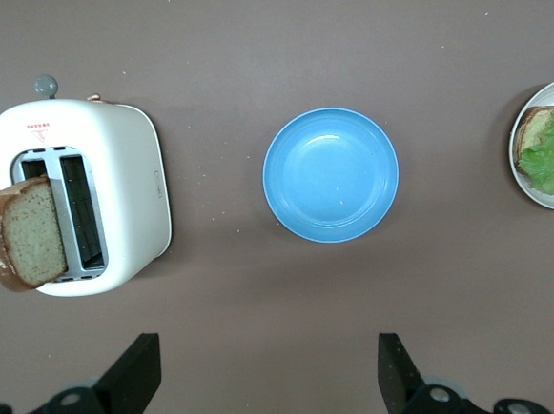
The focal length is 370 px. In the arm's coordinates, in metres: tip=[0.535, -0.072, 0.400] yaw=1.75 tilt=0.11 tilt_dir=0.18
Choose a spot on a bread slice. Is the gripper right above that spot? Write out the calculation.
Bread slice: pixel (27, 258)
Going straight down, the gripper lands at: (286, 189)
Offset right in the picture ≈ -0.253 m
Offset up in the picture ≈ -0.028 m
Picture right, in the arm's axes = (cos(yaw), sin(yaw)) = (cos(1.75), sin(1.75)) = (-0.178, 0.984)
Picture up, in the arm's axes = (-sin(yaw), cos(yaw)) = (-0.984, -0.178)
Move = offset right × picture right + offset up × picture up = -0.253 × (-0.178, 0.984) + (-0.028) × (-0.984, -0.178) = (0.073, -0.244) m
Target = tip + move = (0.535, -0.072) + (0.073, -0.244) = (0.608, -0.316) m
Length of the move = √(0.073² + (-0.244)²) = 0.255 m
Lined up (within 0.02 m)? 0.255 ≥ 0.02, so no
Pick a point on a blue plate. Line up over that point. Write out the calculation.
Blue plate: pixel (332, 166)
Going straight down, the gripper lands at: (286, 189)
Offset right in the picture ≈ 0.069 m
Offset up in the picture ≈ 0.033 m
Picture right, in the arm's axes = (cos(yaw), sin(yaw)) = (cos(1.75), sin(1.75)) = (-0.178, 0.984)
Picture up, in the arm's axes = (-sin(yaw), cos(yaw)) = (-0.984, -0.178)
Move = offset right × picture right + offset up × picture up = 0.069 × (-0.178, 0.984) + 0.033 × (-0.984, -0.178) = (-0.045, 0.062) m
Target = tip + move = (0.535, -0.072) + (-0.045, 0.062) = (0.490, -0.010) m
Length of the move = √((-0.045)² + 0.062²) = 0.077 m
Already lined up (within 0.02 m)? 0.077 ≥ 0.02, so no
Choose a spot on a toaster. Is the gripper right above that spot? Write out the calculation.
Toaster: pixel (96, 148)
Going straight down, the gripper lands at: (286, 189)
Offset right in the picture ≈ -0.199 m
Offset up in the picture ≈ 0.075 m
Picture right, in the arm's axes = (cos(yaw), sin(yaw)) = (cos(1.75), sin(1.75)) = (-0.178, 0.984)
Picture up, in the arm's axes = (-sin(yaw), cos(yaw)) = (-0.984, -0.178)
Move = offset right × picture right + offset up × picture up = -0.199 × (-0.178, 0.984) + 0.075 × (-0.984, -0.178) = (-0.038, -0.209) m
Target = tip + move = (0.535, -0.072) + (-0.038, -0.209) = (0.497, -0.281) m
Length of the move = √((-0.038)² + (-0.209)²) = 0.212 m
Lined up (within 0.02 m)? 0.212 ≥ 0.02, so no
